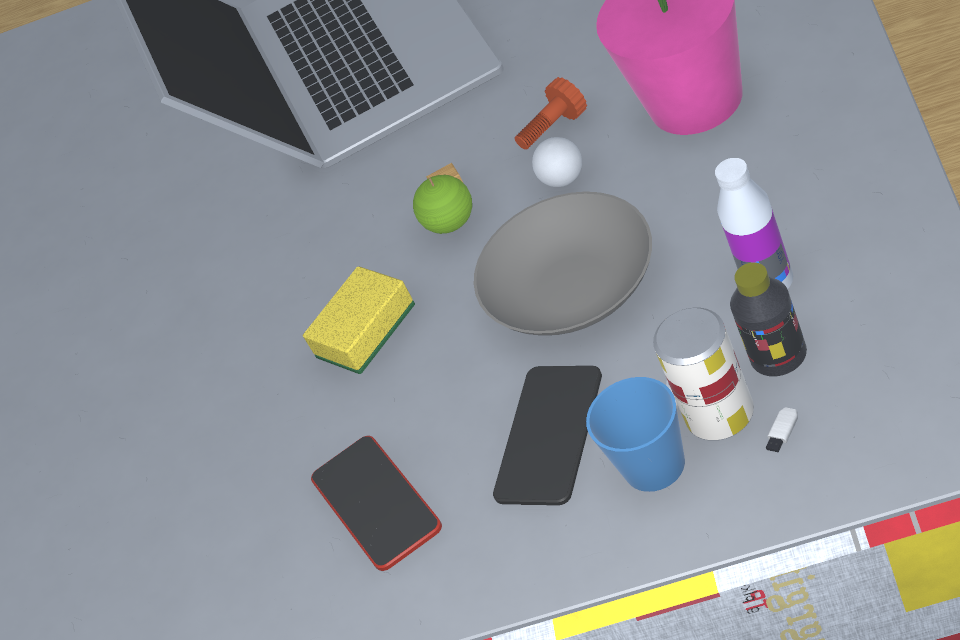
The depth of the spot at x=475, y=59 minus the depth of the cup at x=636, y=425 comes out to 1.5 ft.
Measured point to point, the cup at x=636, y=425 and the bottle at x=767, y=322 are 0.5 ft apart.
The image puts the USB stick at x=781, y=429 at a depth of 5.9 ft.
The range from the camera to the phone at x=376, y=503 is 6.2 ft.
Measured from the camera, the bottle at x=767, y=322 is 5.9 ft away.
